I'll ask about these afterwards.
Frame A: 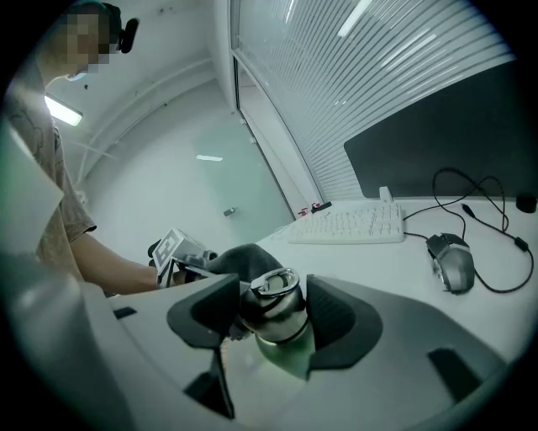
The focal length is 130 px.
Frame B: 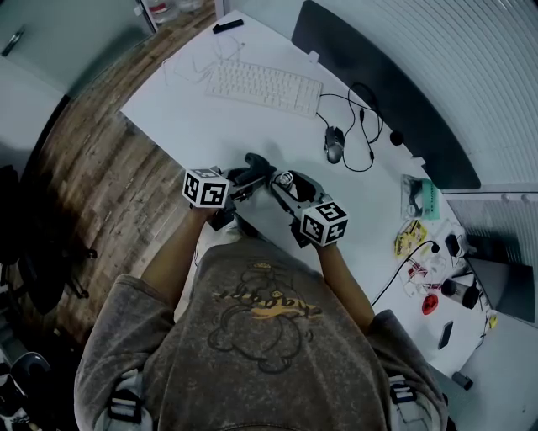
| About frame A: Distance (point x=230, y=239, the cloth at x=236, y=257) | 179.8 cm |
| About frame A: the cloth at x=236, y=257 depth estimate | 14.4 cm |
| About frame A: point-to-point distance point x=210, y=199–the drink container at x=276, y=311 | 187.2 cm |
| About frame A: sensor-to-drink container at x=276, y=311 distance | 8.2 cm |
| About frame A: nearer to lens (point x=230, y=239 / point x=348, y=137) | Point x=348, y=137 |
